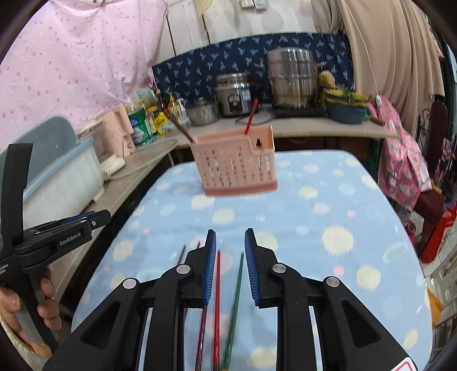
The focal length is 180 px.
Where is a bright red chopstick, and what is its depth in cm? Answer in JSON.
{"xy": [216, 339], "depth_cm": 17.8}
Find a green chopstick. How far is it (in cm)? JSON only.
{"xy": [235, 309], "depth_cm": 21.4}
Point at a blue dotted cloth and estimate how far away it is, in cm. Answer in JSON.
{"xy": [327, 221], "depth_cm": 30.4}
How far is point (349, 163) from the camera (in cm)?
44.6
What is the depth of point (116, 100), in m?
0.767
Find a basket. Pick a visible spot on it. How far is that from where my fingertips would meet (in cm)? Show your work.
Where the fingertips would meet: at (231, 240), depth ≈ 12.9 cm
Basket: at (235, 163), depth ≈ 38.5 cm
Forward = object depth - fingertip depth = 38.5 - 12.9 = 25.6 cm
Right of the fingertips ≈ 1.2 cm
Down from the fingertips ≈ -9.9 cm
Total distance = √(forward² + right² + down²) = √(25.6² + 1.2² + (-9.9)²) = 27.5 cm
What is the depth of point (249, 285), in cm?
24.4
